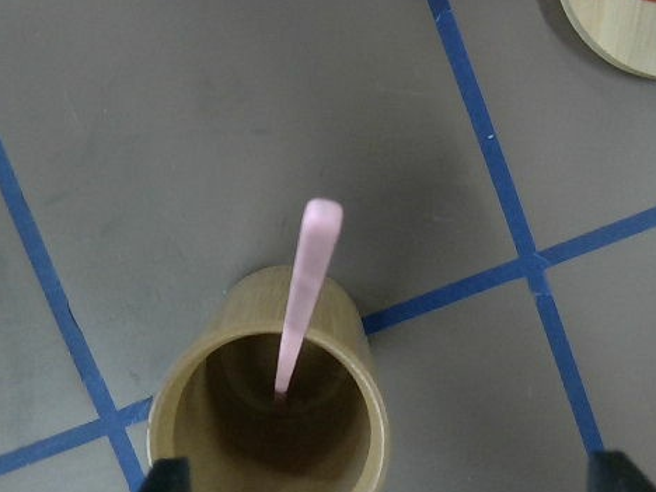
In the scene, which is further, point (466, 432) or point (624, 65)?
point (466, 432)

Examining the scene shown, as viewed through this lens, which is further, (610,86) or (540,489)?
(540,489)

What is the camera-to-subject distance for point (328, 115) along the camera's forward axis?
0.33 m

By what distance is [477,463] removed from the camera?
0.36 metres

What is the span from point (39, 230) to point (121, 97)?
0.265ft

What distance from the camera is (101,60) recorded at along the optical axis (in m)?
0.33

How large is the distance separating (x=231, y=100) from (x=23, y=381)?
0.606 feet

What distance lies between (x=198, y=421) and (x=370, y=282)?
12.0 cm

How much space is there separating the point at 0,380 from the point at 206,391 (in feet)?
0.43

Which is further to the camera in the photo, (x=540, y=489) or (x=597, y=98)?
(x=540, y=489)

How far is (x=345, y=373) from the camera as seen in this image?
33.1 cm

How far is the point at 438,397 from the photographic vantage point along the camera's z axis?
0.35 meters

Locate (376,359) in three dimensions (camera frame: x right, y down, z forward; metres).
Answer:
(0.026, 0.060, 0.348)

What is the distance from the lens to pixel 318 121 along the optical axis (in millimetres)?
333

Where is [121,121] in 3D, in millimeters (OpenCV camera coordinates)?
(-105, -64, 332)

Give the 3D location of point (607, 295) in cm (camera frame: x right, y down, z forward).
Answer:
(14.9, 2.6, 34.6)

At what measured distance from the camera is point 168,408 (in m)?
0.22

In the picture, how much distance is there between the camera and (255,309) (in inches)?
9.29

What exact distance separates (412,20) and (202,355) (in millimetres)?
205

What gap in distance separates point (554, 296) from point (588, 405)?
2.50 inches

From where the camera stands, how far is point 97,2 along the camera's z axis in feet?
1.07
